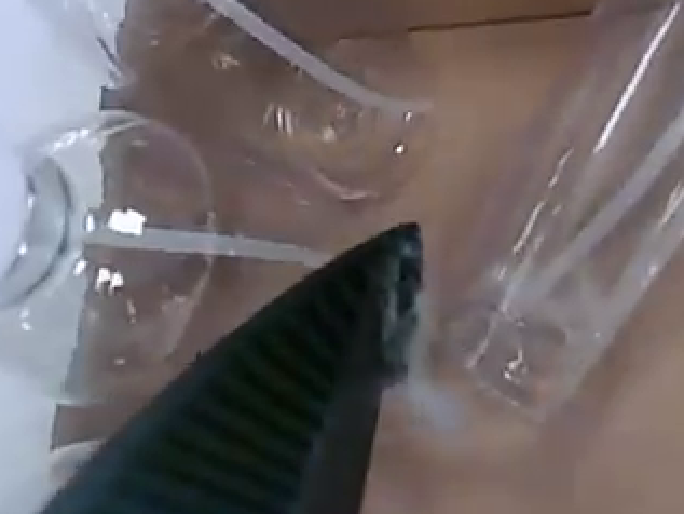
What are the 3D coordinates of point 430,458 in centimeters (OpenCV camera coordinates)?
(2.0, 4.5, 22.4)

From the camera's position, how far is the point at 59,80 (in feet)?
1.005

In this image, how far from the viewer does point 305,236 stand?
0.231 meters

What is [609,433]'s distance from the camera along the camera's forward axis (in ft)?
0.689

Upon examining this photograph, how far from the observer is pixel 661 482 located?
20.3cm

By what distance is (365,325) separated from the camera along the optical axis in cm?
12.3

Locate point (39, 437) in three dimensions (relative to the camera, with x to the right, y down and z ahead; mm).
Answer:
(-74, 44, 266)

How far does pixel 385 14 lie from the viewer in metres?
0.237

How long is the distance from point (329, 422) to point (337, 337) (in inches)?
0.55

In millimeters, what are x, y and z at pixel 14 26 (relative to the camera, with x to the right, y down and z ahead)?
(-101, -72, 319)

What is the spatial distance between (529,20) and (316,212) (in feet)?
0.234

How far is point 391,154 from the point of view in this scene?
9.27 inches

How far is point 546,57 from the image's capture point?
9.12 inches

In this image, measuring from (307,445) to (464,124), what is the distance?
0.147m

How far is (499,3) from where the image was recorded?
22.9cm
